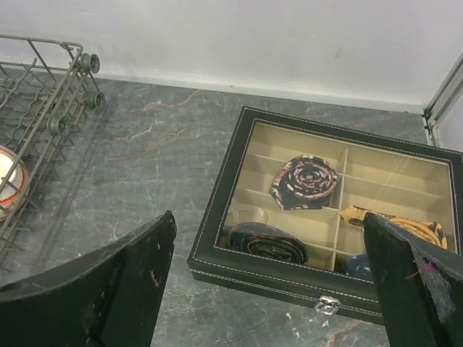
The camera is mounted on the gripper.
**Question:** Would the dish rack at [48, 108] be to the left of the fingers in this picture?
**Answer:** yes

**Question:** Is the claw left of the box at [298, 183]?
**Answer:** yes

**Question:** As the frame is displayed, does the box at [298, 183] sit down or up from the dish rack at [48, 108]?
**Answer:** down

